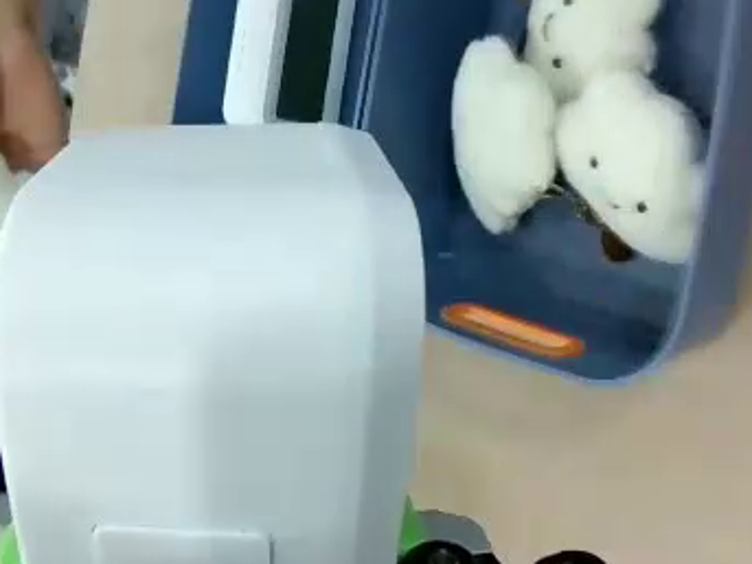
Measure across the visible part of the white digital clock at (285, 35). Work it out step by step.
Real size ≈ 7.9 cm
Opposite edges: (235, 28), (348, 44)
Apparent size = sqrt((348 - 235)^2 + (44 - 28)^2) = 114 px
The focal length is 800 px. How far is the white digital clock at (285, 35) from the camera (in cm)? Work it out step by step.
Depth = focal length * real size / apparent size = 800 * 7.9 / 114 = 55.4 cm
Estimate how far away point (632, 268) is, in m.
0.396
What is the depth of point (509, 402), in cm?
46.4
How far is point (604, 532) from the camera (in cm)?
40.7
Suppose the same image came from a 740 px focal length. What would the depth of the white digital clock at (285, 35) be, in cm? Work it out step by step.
Depth = focal length * real size / apparent size = 740 * 7.9 / 114 = 51.3 cm
